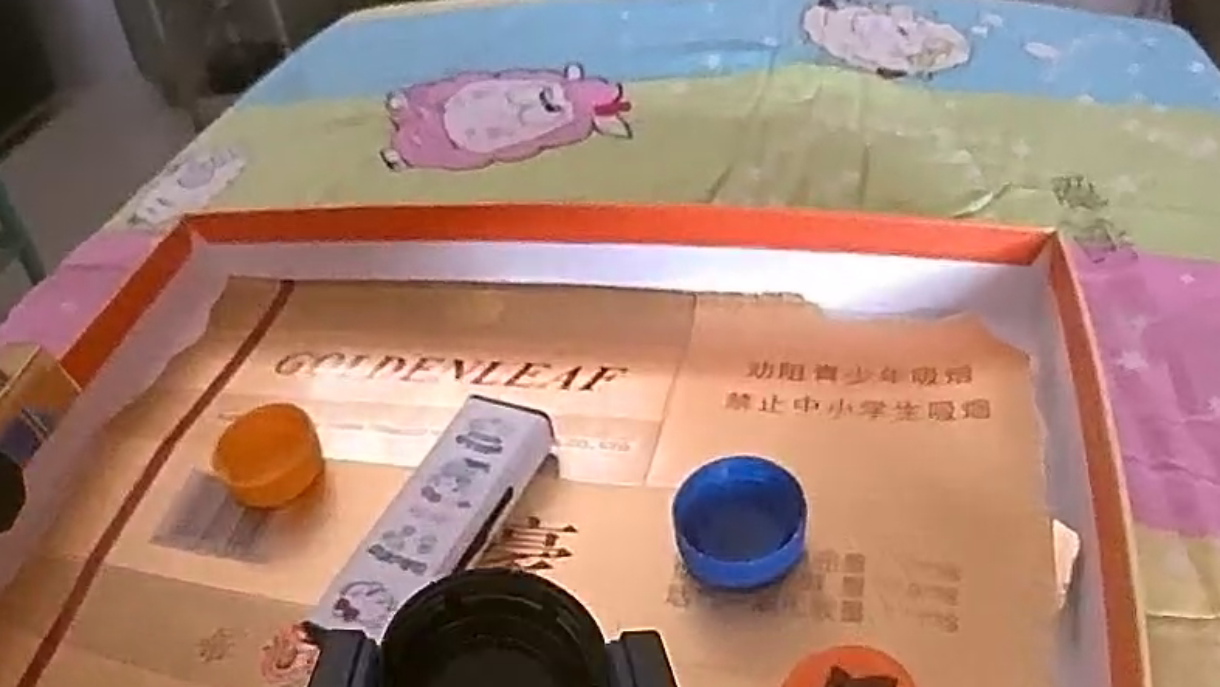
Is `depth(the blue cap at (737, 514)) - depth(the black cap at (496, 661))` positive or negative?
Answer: positive
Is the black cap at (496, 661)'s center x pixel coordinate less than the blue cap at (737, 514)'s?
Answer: yes
